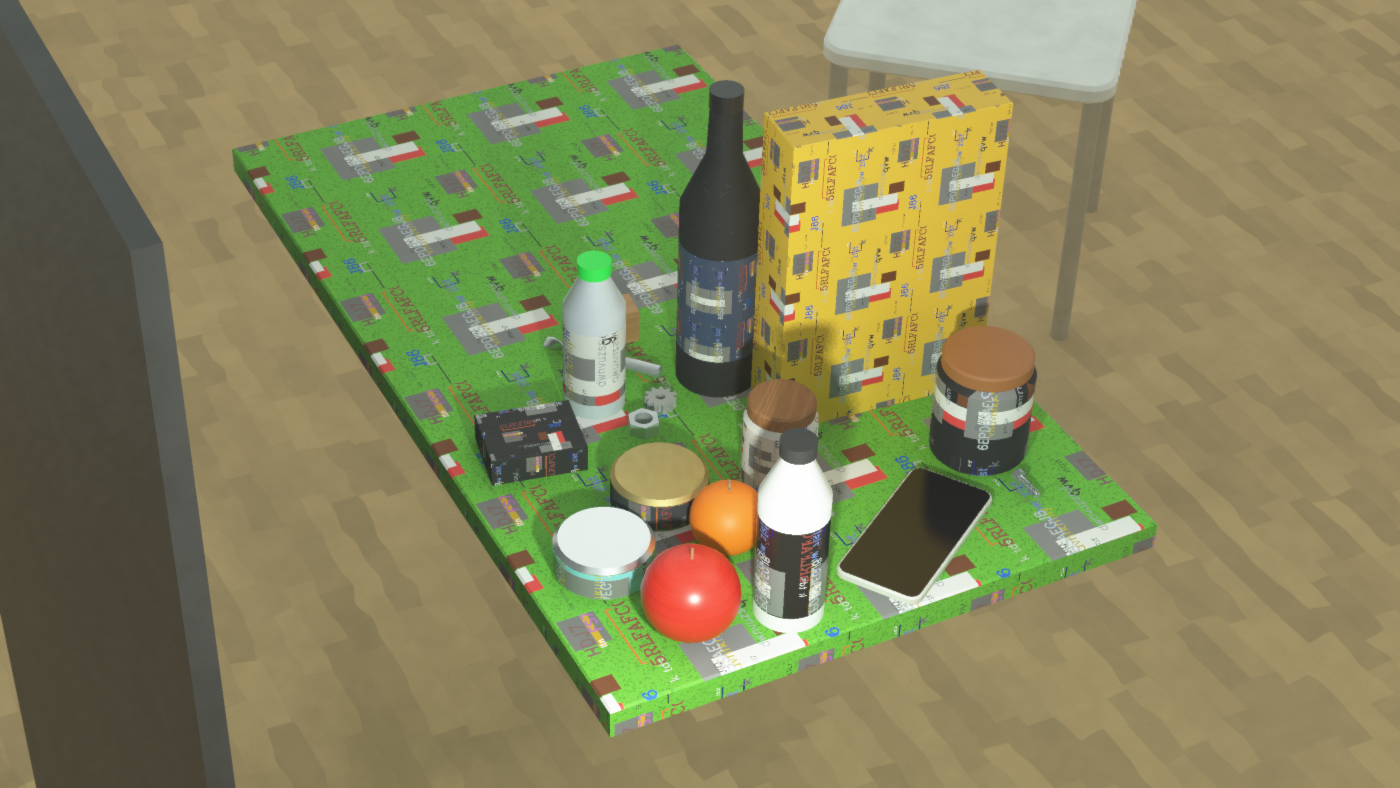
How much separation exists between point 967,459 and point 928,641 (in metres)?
1.190

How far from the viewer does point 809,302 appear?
2.090 m

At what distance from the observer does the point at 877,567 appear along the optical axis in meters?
2.016

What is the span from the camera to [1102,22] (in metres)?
3.687

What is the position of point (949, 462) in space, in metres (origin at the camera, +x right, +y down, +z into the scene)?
(0.218, 0.060, 2.123)

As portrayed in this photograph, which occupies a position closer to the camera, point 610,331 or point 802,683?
point 610,331

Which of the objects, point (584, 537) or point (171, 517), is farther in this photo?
point (584, 537)

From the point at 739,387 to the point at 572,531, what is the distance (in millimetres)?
276

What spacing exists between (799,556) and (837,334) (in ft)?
0.924

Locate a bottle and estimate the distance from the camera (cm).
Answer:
(718, 257), 211.2 cm

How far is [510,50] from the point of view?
4492mm

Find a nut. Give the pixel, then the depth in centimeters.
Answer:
(643, 424), 215.1 centimeters

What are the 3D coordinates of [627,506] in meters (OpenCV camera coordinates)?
(-0.061, 0.095, 2.048)

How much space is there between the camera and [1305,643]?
328.1 centimetres

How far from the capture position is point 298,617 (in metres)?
3.272

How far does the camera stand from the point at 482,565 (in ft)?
11.037

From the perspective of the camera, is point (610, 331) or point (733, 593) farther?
point (610, 331)

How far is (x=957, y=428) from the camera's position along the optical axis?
6.878 feet

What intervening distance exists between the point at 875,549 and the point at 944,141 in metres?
0.348
